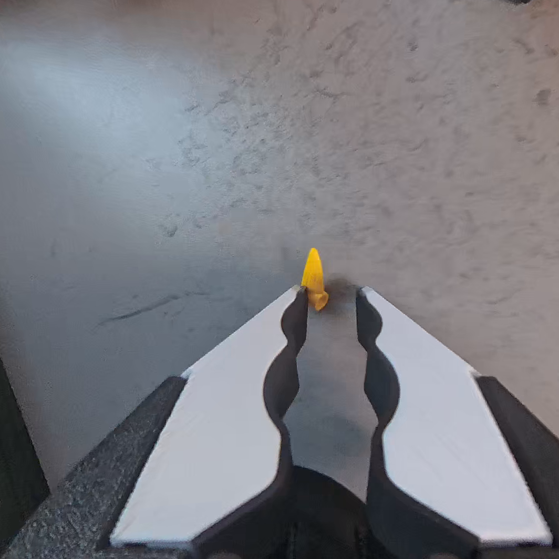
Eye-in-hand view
measured depth of the spot at pixel column 0, row 26: 9 in.
the spot at pixel column 75, row 507 distance from viewpoint: 3 in.
the spot at pixel column 447, row 48 depth from viewpoint: 6 in.
closest between the spot at pixel column 409, row 236 and the spot at pixel column 141, row 493: The spot at pixel column 141, row 493.
